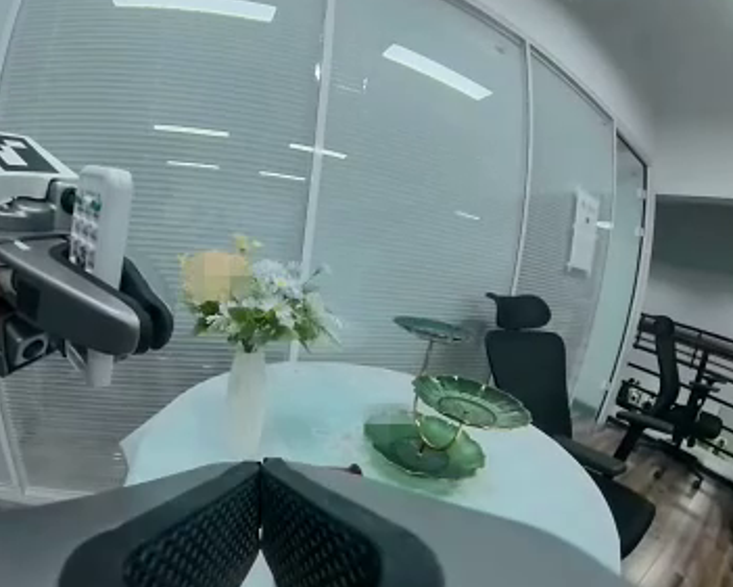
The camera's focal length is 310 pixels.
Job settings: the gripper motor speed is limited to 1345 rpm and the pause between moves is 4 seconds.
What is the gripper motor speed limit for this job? The gripper motor speed limit is 1345 rpm.
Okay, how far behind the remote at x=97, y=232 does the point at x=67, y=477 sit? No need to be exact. 25in
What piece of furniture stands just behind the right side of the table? It is a black office chair with a headrest.
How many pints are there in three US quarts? Six pints
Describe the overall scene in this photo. The photo shows an office-like room with glass partition walls fitted with blinds. A round, pale table holds a vase of flowers and a green tiered stand, with black office chairs nearby. Robot gripper parts are visible at the left and along the bottom.
